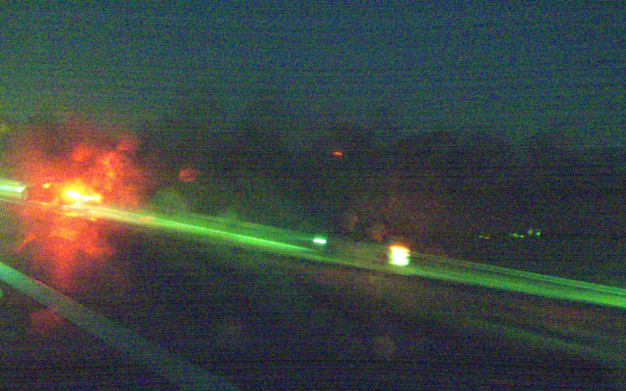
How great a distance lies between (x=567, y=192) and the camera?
2245 centimetres

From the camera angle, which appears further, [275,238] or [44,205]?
[275,238]

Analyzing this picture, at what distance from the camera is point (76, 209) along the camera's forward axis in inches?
696

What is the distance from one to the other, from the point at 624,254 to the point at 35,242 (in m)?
31.7

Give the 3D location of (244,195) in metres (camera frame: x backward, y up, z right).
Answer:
(-33.18, -0.05, -6.87)

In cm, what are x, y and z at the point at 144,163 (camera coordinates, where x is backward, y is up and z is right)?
(-4308, 392, -2175)

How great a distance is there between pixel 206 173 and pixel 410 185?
881 inches

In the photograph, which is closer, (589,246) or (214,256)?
(214,256)

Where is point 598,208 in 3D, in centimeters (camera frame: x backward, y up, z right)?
(-2060, -78, 1780)

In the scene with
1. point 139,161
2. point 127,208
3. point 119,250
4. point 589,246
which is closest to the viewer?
point 119,250

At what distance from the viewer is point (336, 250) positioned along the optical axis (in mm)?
15571

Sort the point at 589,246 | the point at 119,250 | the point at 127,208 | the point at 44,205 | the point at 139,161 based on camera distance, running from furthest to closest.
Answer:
1. the point at 139,161
2. the point at 127,208
3. the point at 589,246
4. the point at 44,205
5. the point at 119,250

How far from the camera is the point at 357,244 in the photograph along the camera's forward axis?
15.3m

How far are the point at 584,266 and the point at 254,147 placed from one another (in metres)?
27.6

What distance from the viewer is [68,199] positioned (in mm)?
17604

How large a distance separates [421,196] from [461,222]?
7.02 meters

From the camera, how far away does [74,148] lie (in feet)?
143

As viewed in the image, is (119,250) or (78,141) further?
(78,141)

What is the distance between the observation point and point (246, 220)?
98.3 feet

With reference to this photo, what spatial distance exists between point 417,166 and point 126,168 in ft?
106

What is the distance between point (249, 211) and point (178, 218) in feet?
19.7

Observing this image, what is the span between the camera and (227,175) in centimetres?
3239

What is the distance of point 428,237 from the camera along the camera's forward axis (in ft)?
89.2
